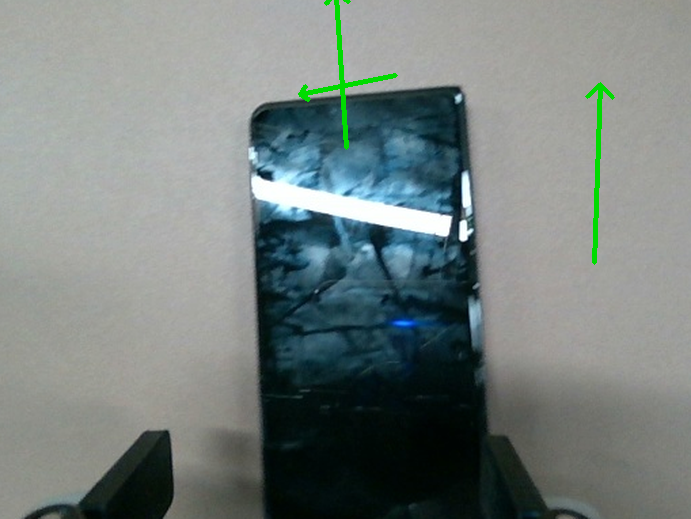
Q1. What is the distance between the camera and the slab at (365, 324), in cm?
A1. 16.6 centimeters.

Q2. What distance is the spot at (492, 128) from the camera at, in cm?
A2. 17.6 centimeters from the camera.

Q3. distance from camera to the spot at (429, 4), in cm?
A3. Maybe 18.1 centimeters.

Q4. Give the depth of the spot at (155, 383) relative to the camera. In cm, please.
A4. Looks like 18.4 centimeters.

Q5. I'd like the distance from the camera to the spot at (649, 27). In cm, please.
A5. 17.1 centimeters.

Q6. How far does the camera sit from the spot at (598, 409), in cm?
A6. 16.7 centimeters, roughly.

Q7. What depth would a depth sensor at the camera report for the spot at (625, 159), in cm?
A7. Approximately 17.0 centimeters.

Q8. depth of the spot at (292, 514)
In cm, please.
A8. Maybe 16.5 centimeters.

